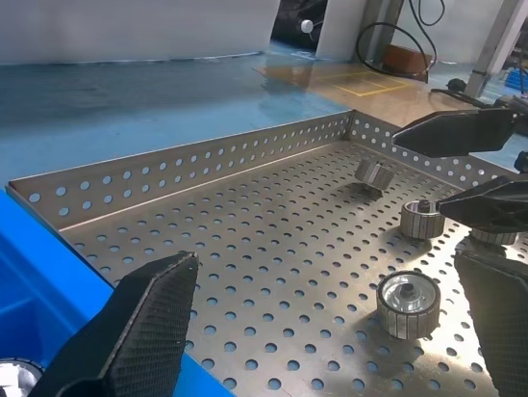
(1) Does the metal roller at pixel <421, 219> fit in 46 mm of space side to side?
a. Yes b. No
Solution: a
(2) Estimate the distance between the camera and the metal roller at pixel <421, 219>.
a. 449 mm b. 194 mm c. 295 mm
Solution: c
